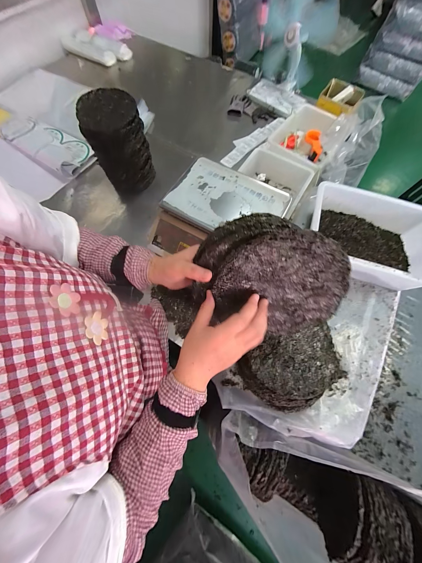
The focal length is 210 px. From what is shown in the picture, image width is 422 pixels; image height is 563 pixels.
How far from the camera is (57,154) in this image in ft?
3.15

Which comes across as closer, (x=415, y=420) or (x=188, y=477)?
(x=415, y=420)

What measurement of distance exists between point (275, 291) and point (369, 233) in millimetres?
579

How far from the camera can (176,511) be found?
1013 millimetres

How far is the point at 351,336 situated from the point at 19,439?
68.9 cm

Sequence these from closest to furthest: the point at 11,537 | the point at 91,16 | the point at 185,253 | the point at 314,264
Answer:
the point at 11,537, the point at 314,264, the point at 185,253, the point at 91,16

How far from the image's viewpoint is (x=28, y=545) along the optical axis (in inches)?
6.04

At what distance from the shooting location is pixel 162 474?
0.945 ft

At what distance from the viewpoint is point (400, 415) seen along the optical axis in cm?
60.1

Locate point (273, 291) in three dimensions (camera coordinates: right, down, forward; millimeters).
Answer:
(96, 15, 323)

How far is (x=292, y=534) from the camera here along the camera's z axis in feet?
1.63

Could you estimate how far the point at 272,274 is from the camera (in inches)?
11.89

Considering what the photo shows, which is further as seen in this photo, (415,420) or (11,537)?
(415,420)

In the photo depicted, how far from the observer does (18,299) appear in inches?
8.23

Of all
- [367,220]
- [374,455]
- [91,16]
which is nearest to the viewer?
[374,455]

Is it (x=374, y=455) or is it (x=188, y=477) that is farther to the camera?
(x=188, y=477)

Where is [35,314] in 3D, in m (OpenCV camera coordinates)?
(-0.180, 0.034, 0.217)

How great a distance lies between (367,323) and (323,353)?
0.26 m

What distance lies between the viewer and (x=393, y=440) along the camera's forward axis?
58.0cm

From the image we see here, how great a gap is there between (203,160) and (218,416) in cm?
124.8

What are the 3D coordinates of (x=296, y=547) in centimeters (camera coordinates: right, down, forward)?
(19.1, 59.2, 46.9)

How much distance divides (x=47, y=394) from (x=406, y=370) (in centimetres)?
89.0

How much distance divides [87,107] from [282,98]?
106.6cm
